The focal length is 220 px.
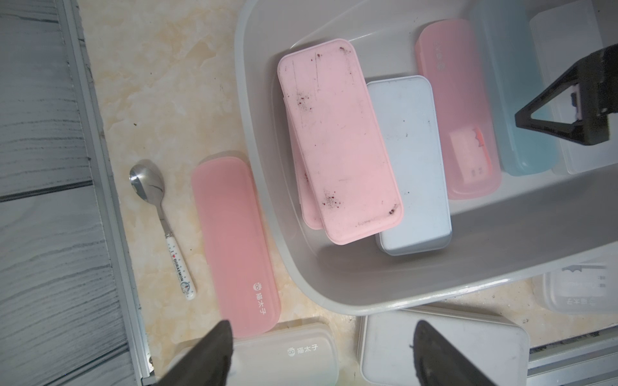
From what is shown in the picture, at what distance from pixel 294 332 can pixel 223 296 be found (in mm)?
100

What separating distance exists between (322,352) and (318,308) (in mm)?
49

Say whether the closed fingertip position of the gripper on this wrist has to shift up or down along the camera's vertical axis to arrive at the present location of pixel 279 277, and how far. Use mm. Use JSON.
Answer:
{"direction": "down", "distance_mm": 44}

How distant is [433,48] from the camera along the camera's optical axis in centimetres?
25.9

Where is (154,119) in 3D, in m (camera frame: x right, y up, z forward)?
(-0.218, 0.105, 0.293)

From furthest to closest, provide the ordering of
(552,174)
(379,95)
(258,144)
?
(552,174)
(379,95)
(258,144)

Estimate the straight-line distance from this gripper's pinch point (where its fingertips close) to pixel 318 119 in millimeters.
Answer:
184

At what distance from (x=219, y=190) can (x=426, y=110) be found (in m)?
0.268

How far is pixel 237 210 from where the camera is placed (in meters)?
0.276

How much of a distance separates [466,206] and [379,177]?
140 mm

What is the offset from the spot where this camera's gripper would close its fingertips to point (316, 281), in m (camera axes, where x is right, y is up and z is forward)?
(0.002, -0.023, 0.118)

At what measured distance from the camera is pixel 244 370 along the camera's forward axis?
274 millimetres

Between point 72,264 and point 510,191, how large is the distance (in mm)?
579

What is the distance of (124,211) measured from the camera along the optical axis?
291mm

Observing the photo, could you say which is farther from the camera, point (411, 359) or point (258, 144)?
point (411, 359)

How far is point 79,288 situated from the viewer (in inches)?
11.28

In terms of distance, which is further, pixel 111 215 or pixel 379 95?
pixel 111 215

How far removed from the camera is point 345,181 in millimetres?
224

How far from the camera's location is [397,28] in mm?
278

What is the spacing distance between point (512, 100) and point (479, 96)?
0.036 metres

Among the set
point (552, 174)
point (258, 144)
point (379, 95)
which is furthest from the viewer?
point (552, 174)

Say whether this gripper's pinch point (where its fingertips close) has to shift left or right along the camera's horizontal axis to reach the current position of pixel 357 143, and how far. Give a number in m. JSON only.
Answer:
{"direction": "right", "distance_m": 0.044}

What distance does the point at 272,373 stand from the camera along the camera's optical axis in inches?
10.82

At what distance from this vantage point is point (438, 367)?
72 millimetres

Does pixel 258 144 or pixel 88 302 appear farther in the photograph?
pixel 88 302

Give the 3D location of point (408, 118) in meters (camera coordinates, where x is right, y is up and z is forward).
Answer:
(0.109, 0.089, 0.249)

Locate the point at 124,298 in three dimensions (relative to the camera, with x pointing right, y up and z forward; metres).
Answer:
(-0.279, -0.132, 0.316)
